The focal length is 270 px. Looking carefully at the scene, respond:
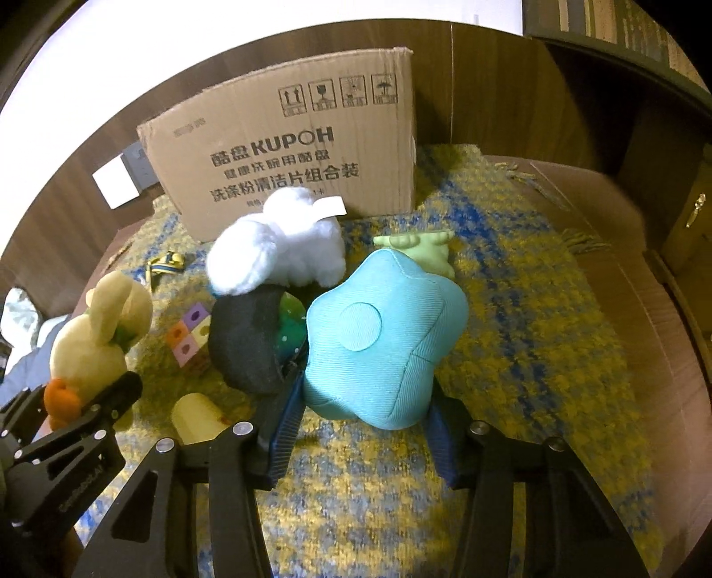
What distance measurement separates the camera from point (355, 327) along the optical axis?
109 millimetres

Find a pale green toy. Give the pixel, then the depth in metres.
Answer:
(423, 249), 0.168 metres

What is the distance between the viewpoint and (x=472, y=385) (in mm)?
144

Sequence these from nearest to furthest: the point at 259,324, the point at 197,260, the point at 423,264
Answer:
the point at 259,324
the point at 423,264
the point at 197,260

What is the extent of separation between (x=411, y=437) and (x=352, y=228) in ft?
0.575

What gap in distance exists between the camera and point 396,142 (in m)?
0.181

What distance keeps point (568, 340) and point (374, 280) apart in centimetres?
14.6

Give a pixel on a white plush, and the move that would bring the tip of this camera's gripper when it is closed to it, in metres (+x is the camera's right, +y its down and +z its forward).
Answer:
(276,249), offset (-0.038, -0.061, -0.013)

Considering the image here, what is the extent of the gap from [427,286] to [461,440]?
54mm

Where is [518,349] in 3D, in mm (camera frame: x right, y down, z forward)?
(101, 28, 152)

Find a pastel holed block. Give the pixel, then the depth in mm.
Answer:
(192,334), 168 mm

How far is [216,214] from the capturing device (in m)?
0.228

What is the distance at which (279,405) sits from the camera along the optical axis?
8.6 centimetres

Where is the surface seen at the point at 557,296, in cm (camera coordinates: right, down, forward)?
(15.0, -0.7, 16.9)

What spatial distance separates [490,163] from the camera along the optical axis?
0.299 m

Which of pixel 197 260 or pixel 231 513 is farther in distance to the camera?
pixel 197 260

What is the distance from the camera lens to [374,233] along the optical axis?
0.748 feet

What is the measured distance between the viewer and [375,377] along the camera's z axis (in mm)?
93

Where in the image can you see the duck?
[96,334]

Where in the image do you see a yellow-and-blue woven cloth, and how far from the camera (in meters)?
(512, 311), 0.168 meters

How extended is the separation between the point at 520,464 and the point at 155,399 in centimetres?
22.7

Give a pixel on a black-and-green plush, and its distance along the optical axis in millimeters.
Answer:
(249, 338), 119 millimeters

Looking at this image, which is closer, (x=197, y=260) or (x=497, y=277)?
(x=497, y=277)
